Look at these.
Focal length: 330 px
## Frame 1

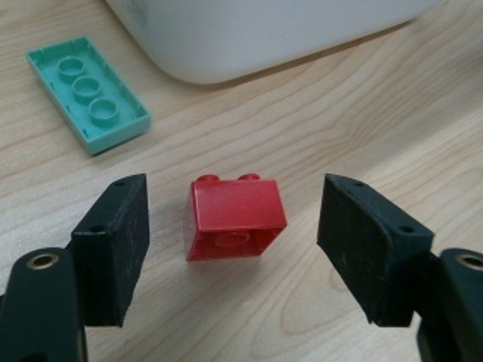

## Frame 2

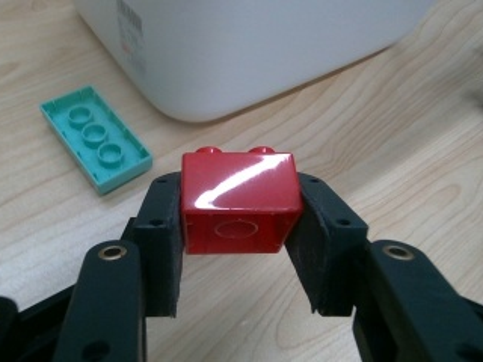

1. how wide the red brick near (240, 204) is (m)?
0.033 m.
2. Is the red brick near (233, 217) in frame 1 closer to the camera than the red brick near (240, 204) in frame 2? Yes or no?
No.
